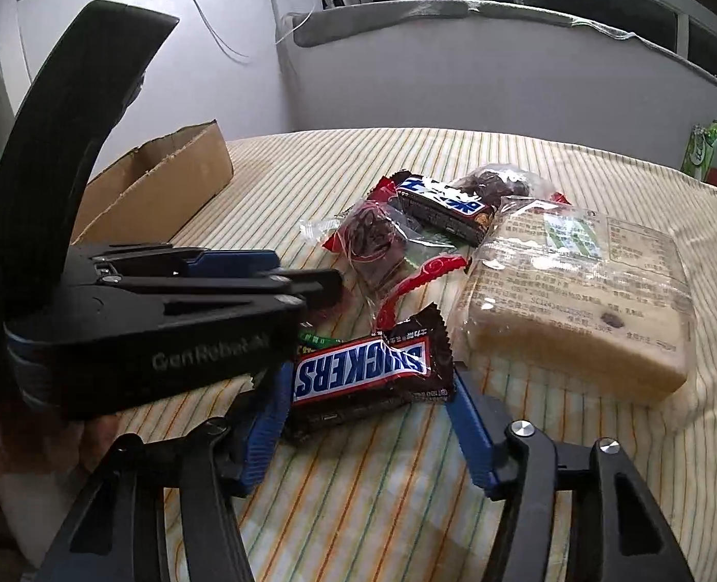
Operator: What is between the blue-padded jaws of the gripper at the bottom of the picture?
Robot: A Snickers bar
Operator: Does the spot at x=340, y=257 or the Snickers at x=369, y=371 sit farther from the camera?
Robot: the spot at x=340, y=257
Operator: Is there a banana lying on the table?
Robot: No, there isn't
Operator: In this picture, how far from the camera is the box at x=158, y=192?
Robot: around 205 millimeters
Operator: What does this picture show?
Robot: Black grippers with blue-padded jaws work over a striped tablecloth that holds wrapped snacks, a clear-wrapped tan package and an open cardboard box.
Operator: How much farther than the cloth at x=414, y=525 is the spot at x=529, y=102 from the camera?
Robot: around 465 millimeters
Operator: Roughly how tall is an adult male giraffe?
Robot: About 5 to 5.5 metres
